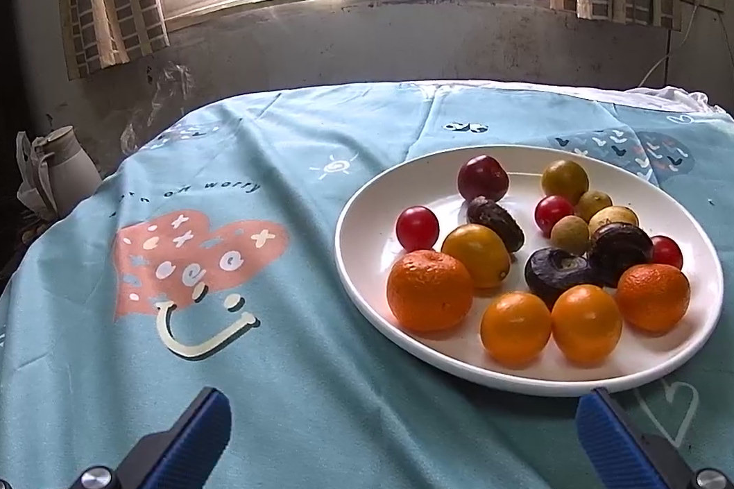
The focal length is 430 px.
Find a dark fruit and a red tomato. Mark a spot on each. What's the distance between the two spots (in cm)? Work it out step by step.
Dark fruit: pixel (484, 211), depth ≈ 26.7 cm
Red tomato: pixel (419, 230), depth ≈ 27.5 cm
Difference across the image ≈ 4.3 cm
Depth difference = 27.5 - 26.7 = 0.8 cm
Distance = √(difference across the image² + depth difference²) = √(4.3² + 0.8²) = 4.4 cm
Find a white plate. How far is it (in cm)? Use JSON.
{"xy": [368, 249], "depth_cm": 27.9}
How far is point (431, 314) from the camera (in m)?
0.213
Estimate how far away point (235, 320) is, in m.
0.248
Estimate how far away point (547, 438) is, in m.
0.183
